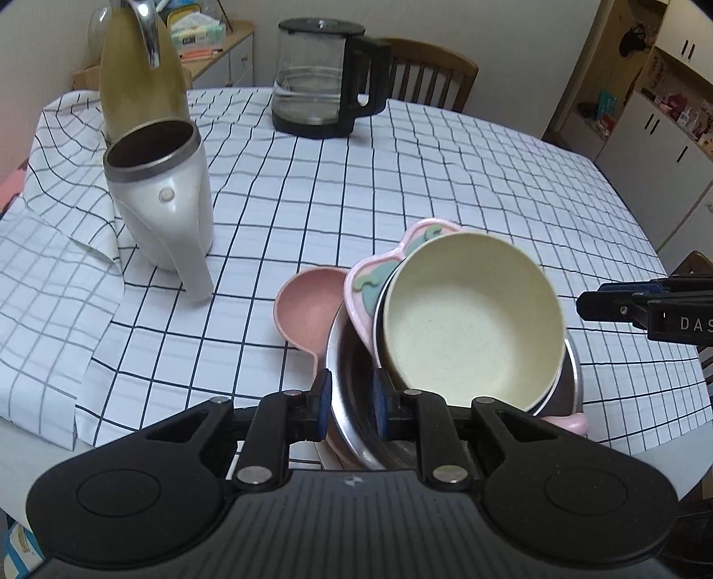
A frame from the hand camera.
Is the tilted cream bowl at [473, 316] at less than 52 centimetres from the camera? Format: JSON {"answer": true}
Say which is nearer to the lens: the spot at pixel [476, 507] or the white mug at [165, 201]. Format: JSON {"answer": "spot at pixel [476, 507]"}
Is the distance from the camera to the steel bowl at [346, 388] greater than the distance to the yellow thermos jug at [138, 76]? Format: JSON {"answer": false}
Distance of the small pink bowl at [308, 307] from camera < 10 centimetres? Format: JSON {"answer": false}
